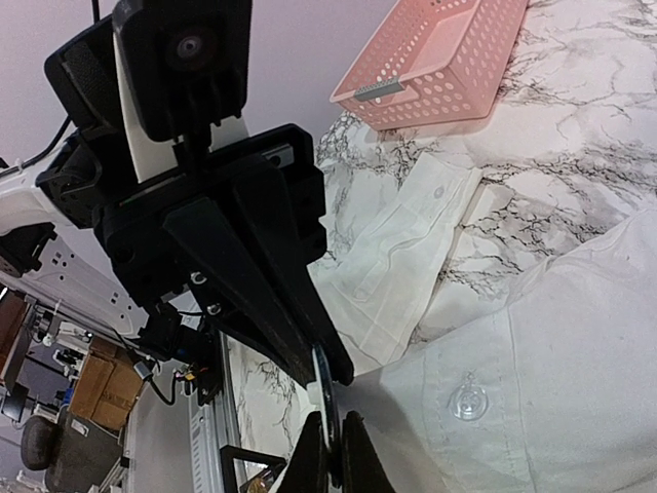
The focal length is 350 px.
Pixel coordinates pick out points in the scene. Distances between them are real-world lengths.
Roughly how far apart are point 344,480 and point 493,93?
370 millimetres

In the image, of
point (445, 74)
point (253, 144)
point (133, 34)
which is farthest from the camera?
point (445, 74)

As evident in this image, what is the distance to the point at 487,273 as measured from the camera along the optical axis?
24.7 centimetres

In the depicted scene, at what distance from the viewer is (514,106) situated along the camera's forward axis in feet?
0.980

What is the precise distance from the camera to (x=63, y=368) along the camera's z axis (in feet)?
9.742

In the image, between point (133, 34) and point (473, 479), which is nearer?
point (133, 34)

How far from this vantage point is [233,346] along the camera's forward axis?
48.8 centimetres

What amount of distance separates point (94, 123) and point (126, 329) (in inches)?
15.17

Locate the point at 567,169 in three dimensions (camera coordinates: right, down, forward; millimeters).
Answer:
(185, -58, 226)

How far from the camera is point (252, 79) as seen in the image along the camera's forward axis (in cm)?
56.7

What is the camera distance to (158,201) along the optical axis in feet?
0.380

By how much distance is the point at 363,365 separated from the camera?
0.289 metres

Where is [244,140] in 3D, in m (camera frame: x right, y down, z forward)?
(-0.037, -0.046, 0.146)

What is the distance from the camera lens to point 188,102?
3.60 inches

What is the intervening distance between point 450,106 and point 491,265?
182 millimetres

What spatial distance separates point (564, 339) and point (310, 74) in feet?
1.938

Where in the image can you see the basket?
(442, 61)

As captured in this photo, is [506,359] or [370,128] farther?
[370,128]
